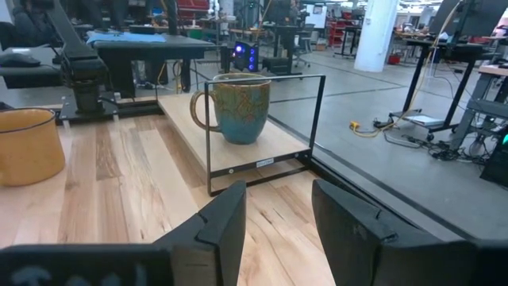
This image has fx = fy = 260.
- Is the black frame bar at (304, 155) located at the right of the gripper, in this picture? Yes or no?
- yes
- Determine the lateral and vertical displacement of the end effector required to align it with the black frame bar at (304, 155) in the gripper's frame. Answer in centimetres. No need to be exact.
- 8 centimeters to the right, 14 centimeters down
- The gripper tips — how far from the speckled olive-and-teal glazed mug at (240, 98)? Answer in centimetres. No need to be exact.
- about 33 centimeters
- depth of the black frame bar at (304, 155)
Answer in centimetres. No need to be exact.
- about 49 centimeters
